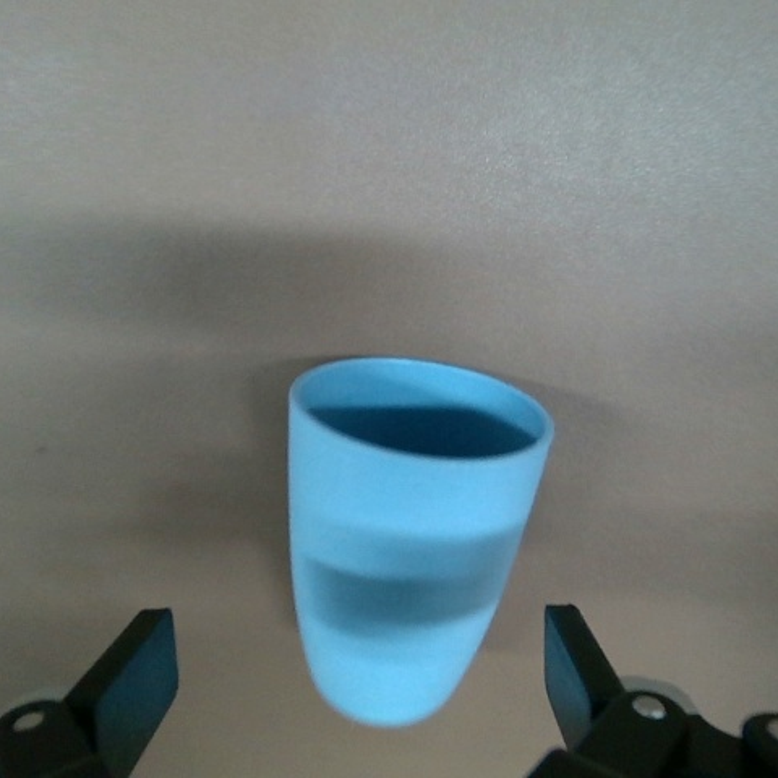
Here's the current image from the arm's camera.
Query: How wide is the cup, for grasping purposes? [cm]
Result: 7.1 centimeters
Query: Depth reading at the cup? [cm]
Result: 18.0 centimeters
Query: longest dimension the cup
[cm]
Result: 11.9 centimeters
